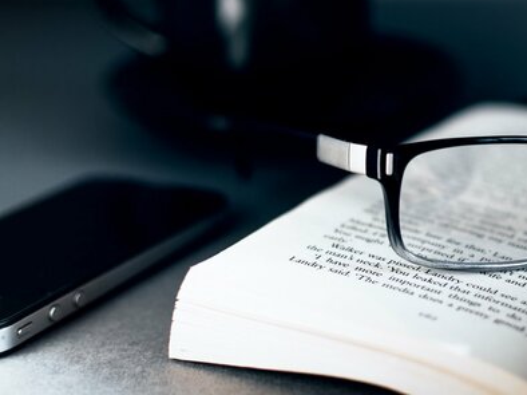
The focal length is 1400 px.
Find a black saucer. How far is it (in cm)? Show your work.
Location: (301, 106)
Edge pixels: (125, 106), (459, 90)
Size in pixels = √((459 - 125)² + (106 - 90)²) = 334 px
Actual size ≈ 12.2 cm
Distance = focal length × actual size / size in pixels = 1400 × 12.2 / 334 = 51.1 cm
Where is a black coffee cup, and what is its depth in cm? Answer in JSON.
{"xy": [238, 0], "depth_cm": 51.1}
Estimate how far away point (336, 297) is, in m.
0.37
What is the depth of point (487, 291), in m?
0.38
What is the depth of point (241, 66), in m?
0.52
